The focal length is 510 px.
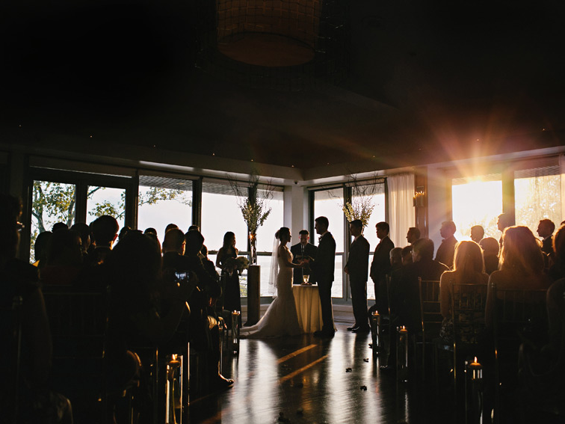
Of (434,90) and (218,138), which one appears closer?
(434,90)

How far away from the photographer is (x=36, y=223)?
8.36 meters

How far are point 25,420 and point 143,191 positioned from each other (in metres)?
8.26

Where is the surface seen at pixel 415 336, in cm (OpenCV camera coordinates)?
(121, 114, 468)

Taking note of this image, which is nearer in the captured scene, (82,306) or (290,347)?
(82,306)

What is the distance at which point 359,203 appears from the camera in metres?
11.2

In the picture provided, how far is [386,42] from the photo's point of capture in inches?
222

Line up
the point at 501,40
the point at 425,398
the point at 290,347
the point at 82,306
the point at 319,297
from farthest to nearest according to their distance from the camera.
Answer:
the point at 319,297
the point at 290,347
the point at 501,40
the point at 425,398
the point at 82,306

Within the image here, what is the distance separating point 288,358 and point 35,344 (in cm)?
431

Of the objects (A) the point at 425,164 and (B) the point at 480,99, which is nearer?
(B) the point at 480,99

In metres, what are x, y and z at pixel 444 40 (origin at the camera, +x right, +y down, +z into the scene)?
(1.76, -1.87, 5.56)

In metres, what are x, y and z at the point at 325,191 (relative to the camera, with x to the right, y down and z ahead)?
(1.02, -0.48, 12.09)

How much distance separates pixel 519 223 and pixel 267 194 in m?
5.49

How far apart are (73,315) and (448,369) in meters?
3.36

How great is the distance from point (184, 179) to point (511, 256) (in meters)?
8.26

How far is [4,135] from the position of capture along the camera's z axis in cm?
768

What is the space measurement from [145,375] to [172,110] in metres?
5.82

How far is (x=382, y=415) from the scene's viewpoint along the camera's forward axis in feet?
11.7

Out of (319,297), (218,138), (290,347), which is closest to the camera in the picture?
(290,347)

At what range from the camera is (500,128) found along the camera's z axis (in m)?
8.18

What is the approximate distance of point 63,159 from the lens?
8.61m

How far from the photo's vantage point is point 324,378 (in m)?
4.81

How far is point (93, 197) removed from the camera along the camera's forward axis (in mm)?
8967
